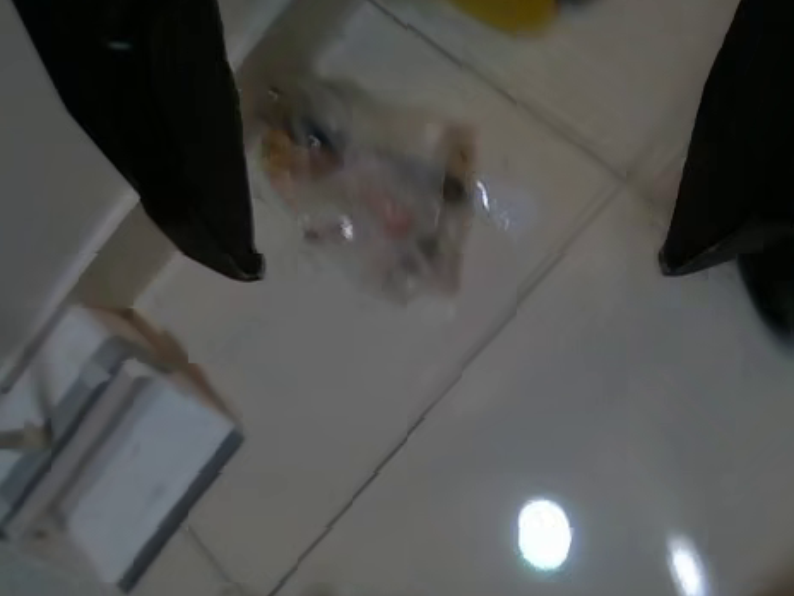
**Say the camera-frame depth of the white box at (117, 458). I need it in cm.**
Approximately 79.5 centimetres

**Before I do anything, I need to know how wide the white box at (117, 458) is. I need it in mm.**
Approximately 244 millimetres

